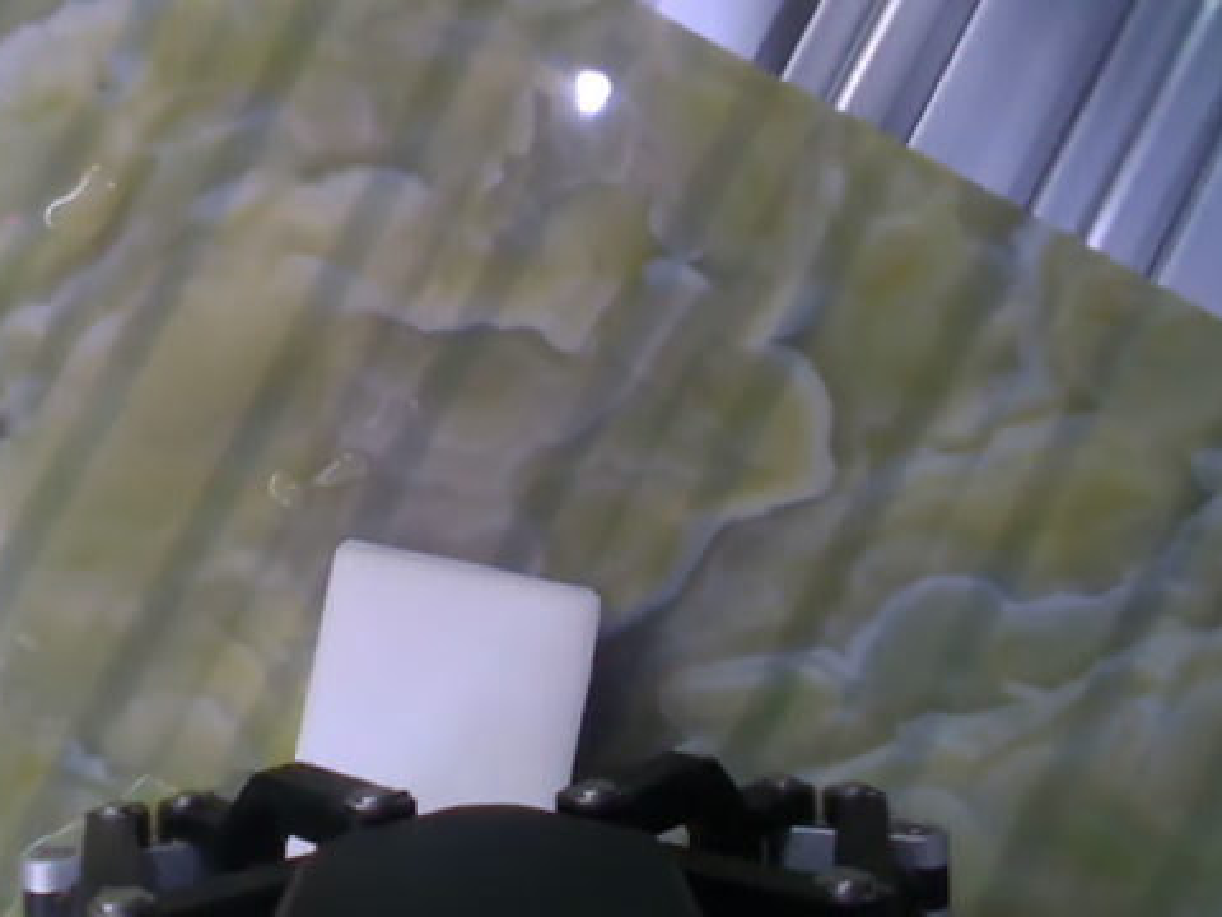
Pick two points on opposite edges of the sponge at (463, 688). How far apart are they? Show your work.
Physical span ~ 6.8 cm
Edges: (315, 660), (582, 712)
Span in pixels = sqrt((582 - 315)**2 + (712 - 660)**2) = 272 px
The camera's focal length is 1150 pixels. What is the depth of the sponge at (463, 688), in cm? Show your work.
Distance from the camera = focal length * physical span / span in pixels = 1150 * 6.8 / 272 = 28.8 cm
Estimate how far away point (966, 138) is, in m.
0.324
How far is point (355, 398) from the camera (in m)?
0.318
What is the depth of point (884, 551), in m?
0.318
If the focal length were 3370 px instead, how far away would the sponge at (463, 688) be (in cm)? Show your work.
Distance from the camera = focal length * physical span / span in pixels = 3370 * 6.8 / 272 = 84.2 cm
